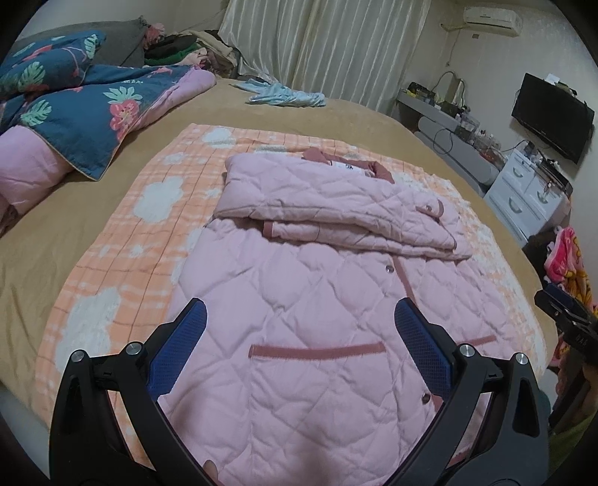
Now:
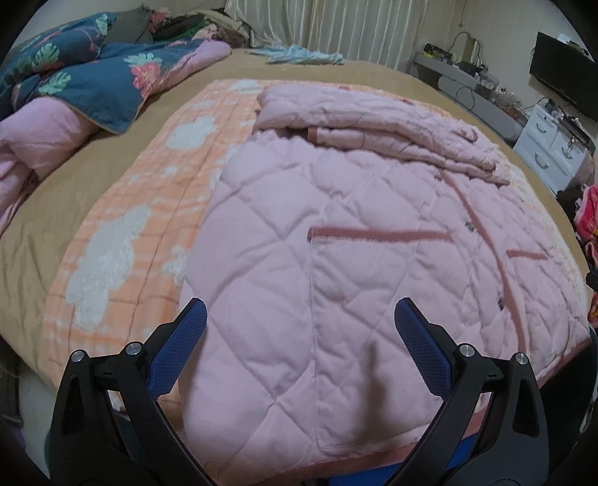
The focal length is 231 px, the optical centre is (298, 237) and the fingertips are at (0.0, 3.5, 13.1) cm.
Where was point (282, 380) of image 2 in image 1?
[227, 456]
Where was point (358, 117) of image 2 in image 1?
[314, 212]
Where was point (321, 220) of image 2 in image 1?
[261, 337]
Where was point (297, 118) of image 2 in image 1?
[254, 211]
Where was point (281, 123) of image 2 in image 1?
[239, 213]
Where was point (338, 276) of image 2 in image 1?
[269, 392]
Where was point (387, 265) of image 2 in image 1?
[311, 384]
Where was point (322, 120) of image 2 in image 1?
[278, 215]
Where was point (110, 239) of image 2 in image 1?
[87, 317]
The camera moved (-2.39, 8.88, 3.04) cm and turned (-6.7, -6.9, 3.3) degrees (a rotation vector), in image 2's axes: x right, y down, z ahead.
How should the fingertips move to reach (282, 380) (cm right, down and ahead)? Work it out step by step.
In image 1: (227, 456)
Lens distortion: too large to triangulate
Depth by eye ≈ 11.6 cm
Right of the camera ≈ -1.0 cm
Down from the camera ≈ 8.3 cm
From the fingertips = (right, down, depth) - fingertips = (-1.0, 8.3, 11.6) - (0.0, 3.5, 13.1) = (-1.0, 4.8, -1.5) cm
Between the fingers? no
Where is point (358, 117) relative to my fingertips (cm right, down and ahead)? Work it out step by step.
In image 1: (314, 212)
Lens distortion: too large to triangulate
Depth by eye ≈ 27.5 cm
Right of the camera ≈ 8.1 cm
Down from the camera ≈ -16.3 cm
From the fingertips = (right, down, depth) - fingertips = (8.1, -16.3, 27.5) - (0.0, 3.5, 13.1) = (8.1, -19.8, 14.4) cm
Between the fingers? no
